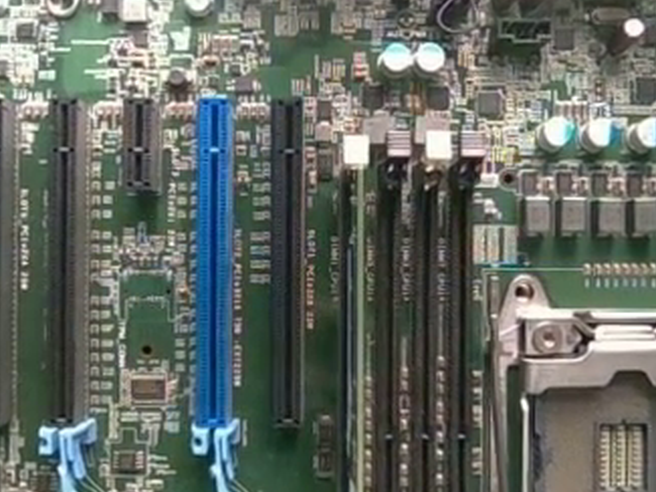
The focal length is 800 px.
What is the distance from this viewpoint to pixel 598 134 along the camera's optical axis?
22.5cm

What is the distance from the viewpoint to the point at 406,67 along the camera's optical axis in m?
0.224

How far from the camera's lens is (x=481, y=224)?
0.758 feet

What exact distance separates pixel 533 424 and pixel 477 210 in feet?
0.208

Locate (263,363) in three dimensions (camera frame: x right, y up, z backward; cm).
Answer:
(-1.9, -3.4, -22.9)

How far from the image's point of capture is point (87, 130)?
22.8 cm

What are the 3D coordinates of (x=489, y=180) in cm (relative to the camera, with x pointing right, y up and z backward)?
(4.7, 1.9, -23.1)

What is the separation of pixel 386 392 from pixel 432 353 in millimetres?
17

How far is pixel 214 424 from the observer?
21.8cm

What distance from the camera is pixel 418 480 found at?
0.226 m

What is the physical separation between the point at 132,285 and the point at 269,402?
52mm

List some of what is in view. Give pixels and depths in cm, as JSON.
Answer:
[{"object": "flat green motherboard", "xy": [150, 345], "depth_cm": 22.8}, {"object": "silver square processor socket", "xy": [622, 448], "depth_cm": 22.8}]

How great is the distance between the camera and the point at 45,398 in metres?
0.227

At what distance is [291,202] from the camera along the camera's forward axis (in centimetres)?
22.4

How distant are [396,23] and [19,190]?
11.9 centimetres
